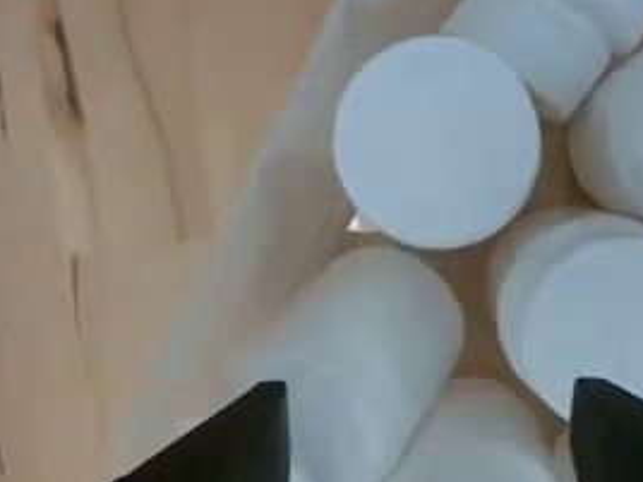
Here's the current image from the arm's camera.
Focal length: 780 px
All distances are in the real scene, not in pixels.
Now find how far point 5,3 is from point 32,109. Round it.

0.03 metres

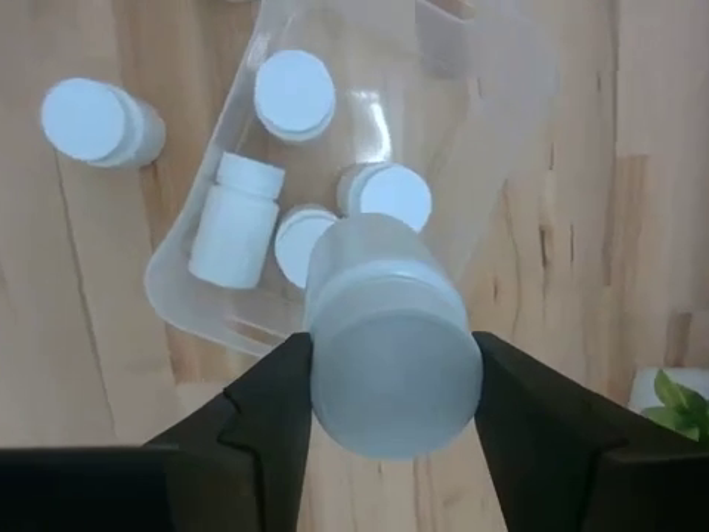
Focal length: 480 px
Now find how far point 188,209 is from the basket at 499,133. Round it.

0.20 metres

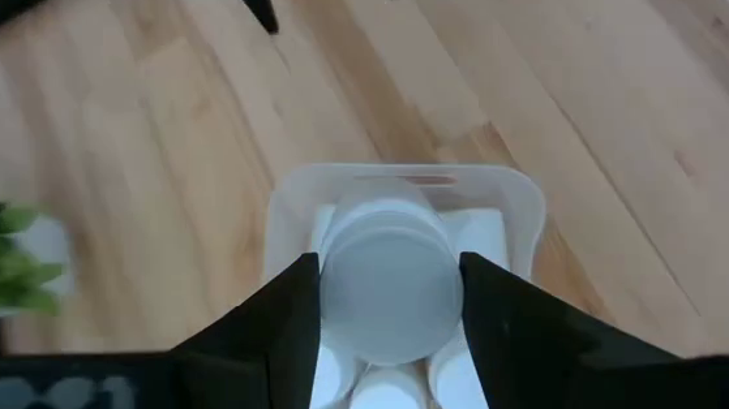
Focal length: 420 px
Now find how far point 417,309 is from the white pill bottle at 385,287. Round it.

0.01 metres

